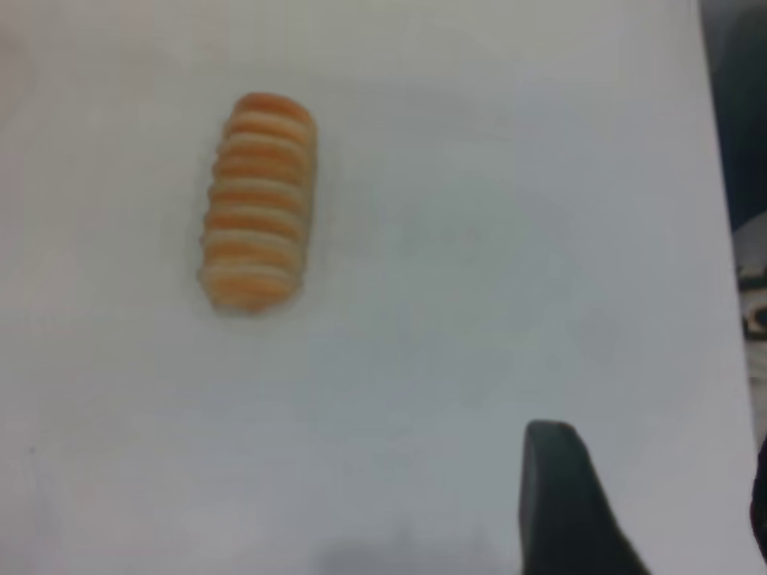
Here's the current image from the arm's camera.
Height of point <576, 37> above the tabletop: 0.0 cm
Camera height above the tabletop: 43.7 cm
